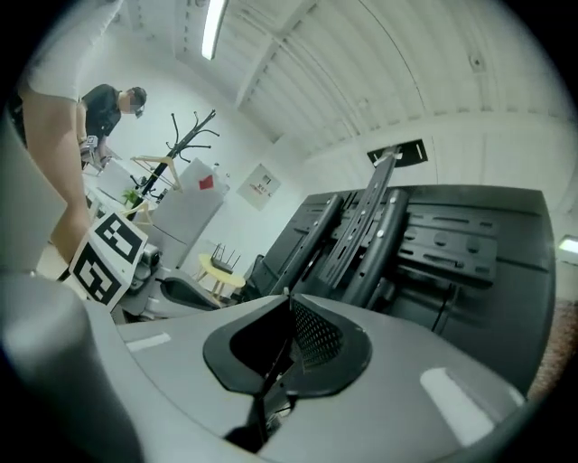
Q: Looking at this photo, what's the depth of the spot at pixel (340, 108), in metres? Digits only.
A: 1.25
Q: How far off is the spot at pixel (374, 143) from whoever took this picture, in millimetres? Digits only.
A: 1254
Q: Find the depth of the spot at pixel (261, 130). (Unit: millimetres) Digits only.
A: 2027
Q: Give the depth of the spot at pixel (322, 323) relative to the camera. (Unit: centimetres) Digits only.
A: 6
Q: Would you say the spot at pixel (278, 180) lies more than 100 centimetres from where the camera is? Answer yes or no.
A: yes
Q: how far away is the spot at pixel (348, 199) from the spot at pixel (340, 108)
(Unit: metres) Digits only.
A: 1.50
